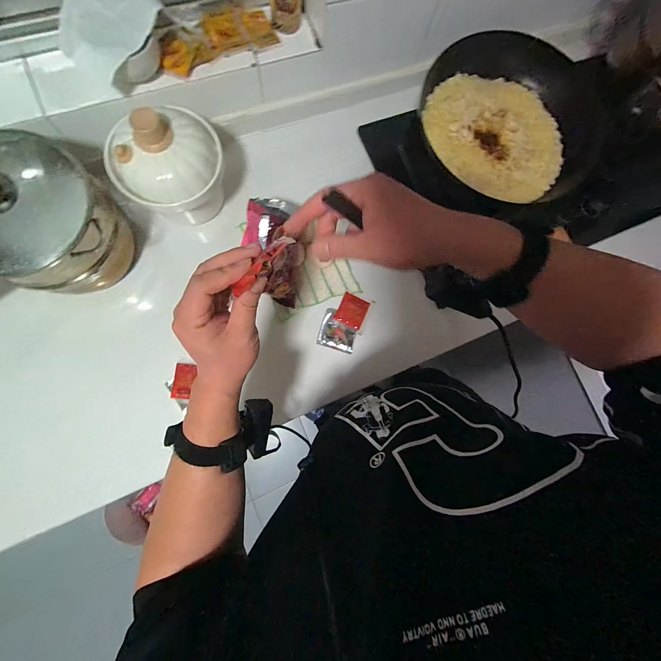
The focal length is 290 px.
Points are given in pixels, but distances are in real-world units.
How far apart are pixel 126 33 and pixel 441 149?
529mm

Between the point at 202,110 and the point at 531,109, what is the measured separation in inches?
25.52

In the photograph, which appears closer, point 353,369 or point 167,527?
point 167,527

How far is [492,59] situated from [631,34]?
28.3cm

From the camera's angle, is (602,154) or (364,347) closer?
(364,347)

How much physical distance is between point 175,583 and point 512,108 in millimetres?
874

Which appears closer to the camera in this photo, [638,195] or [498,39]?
[498,39]

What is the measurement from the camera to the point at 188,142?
450mm

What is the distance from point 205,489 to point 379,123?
72.0 cm

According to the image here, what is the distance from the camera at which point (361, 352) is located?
1.914 feet

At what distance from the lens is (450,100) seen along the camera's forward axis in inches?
21.20

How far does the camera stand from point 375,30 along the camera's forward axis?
0.575 metres

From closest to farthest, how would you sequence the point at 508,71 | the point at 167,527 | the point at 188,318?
the point at 188,318, the point at 167,527, the point at 508,71

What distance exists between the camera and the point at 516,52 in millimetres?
540

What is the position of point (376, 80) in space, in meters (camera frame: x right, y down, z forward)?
(0.093, -0.504, 0.585)

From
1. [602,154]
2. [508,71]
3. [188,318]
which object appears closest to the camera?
[188,318]

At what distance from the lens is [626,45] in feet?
1.884

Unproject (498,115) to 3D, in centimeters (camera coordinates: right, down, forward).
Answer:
(32.0, -41.0, 55.5)

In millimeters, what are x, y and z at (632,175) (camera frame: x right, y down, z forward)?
(686, -352, 660)

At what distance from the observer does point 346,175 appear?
0.674m

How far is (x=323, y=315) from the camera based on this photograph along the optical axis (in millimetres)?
581

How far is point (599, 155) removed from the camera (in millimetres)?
664

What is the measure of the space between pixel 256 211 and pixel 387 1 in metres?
0.489
